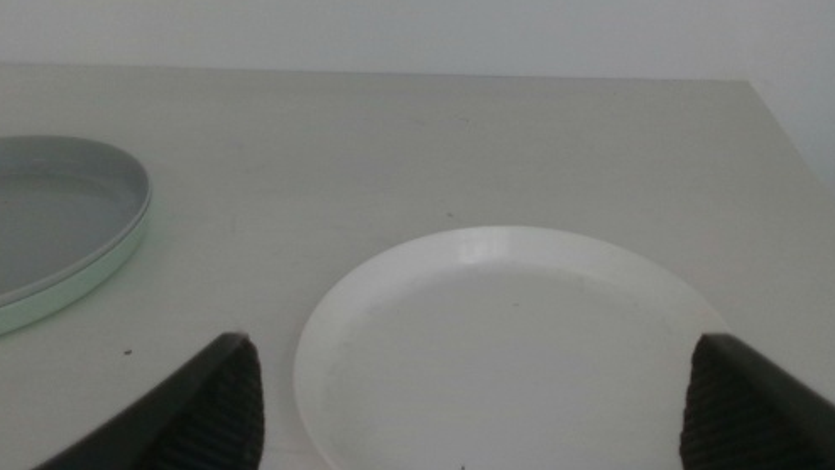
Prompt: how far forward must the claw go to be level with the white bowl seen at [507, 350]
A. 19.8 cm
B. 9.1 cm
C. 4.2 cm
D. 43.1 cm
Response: A.

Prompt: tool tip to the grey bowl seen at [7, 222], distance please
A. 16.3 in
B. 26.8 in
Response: A.

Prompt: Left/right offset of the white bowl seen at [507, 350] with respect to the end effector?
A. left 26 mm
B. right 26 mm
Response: B.

